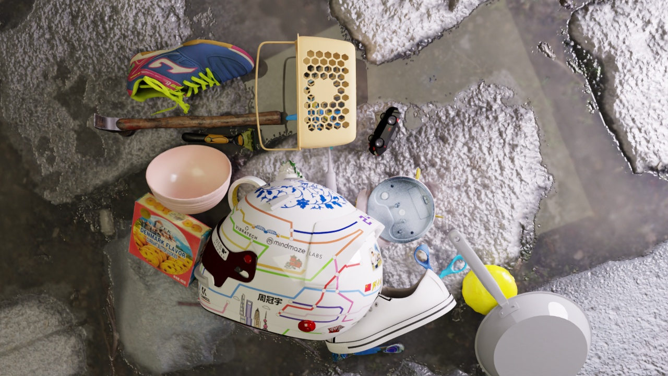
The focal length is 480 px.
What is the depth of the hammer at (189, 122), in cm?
87.9
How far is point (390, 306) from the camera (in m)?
0.811
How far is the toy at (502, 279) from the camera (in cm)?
84.7
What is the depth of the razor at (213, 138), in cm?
90.2
